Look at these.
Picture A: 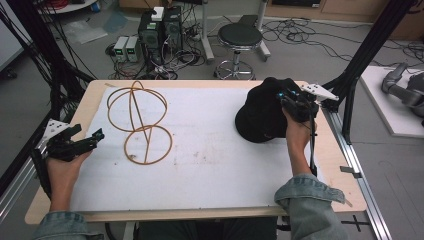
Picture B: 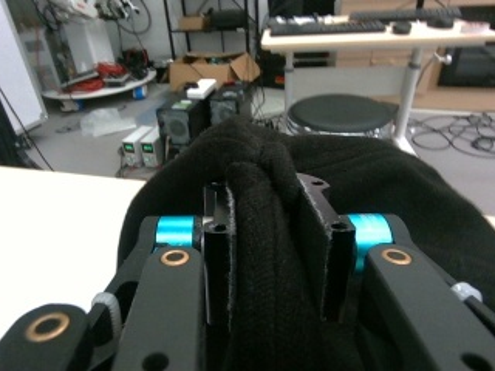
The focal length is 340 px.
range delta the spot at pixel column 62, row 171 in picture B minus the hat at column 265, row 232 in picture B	1.7 m
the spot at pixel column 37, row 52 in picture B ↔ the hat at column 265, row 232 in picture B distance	3.1 m
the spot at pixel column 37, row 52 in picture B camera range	2.5 m
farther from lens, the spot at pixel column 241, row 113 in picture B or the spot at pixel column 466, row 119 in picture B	The spot at pixel column 466, row 119 in picture B
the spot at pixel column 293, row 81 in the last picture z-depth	1.7 m
